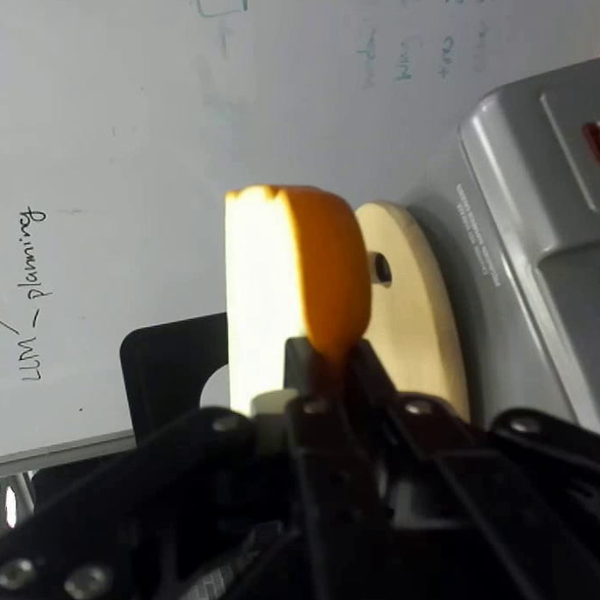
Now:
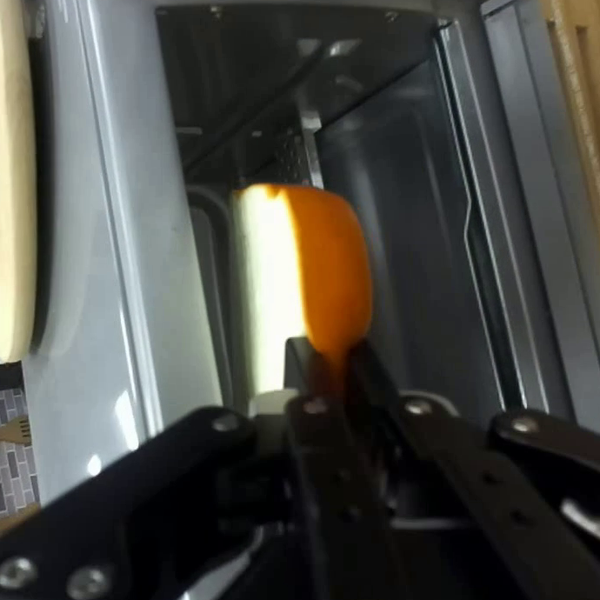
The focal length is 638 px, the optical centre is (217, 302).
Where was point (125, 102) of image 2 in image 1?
[596, 364]
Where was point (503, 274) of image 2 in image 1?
out of view
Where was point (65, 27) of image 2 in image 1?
[497, 290]
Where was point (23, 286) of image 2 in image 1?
hidden
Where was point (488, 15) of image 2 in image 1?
out of view
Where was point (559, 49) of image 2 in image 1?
out of view
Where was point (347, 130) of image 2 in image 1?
out of view
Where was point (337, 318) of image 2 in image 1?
moved
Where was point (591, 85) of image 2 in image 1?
out of view
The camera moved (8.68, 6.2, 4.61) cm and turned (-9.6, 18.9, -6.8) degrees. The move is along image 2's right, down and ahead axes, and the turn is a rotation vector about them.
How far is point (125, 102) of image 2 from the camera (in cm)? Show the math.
Match in image 1: (596, 364)
Lens distortion: small
Without the rotation = (596, 364) rotated by (9.6, -18.9, 6.8) degrees = (347, 282)
Disparity in x = 347 − 125 = 222 px
Pixels from centre = 347 − 217 = 130 px
Depth = (focal length × move right − pixels from centre × move ahead) ÷ disparity = (638 × 8.68 − 130 × 4.61) ÷ 222 = (5537.84 − 599.3) ÷ 222 = 4938.54 ÷ 222 = 22.2 cm
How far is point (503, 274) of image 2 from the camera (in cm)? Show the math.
Match in image 1: out of view, so can't triangulate
Depth by eye ≈ 27.2 cm
